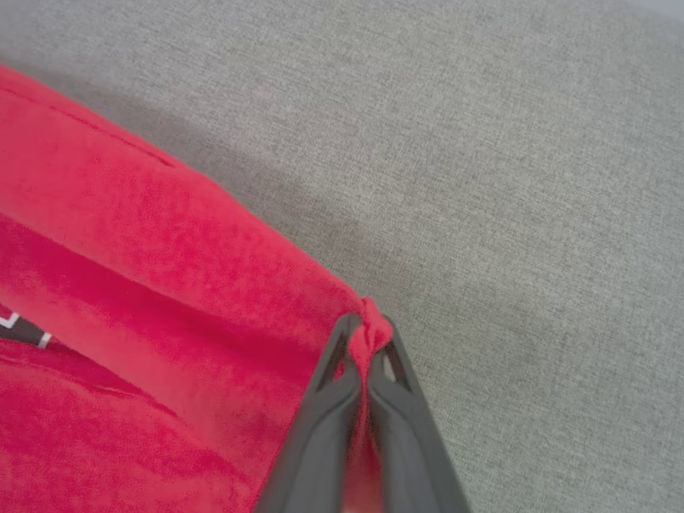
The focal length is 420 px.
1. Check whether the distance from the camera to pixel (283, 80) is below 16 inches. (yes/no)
Yes
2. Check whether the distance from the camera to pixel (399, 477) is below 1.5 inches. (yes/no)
No
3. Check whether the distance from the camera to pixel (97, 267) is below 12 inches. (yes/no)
Yes
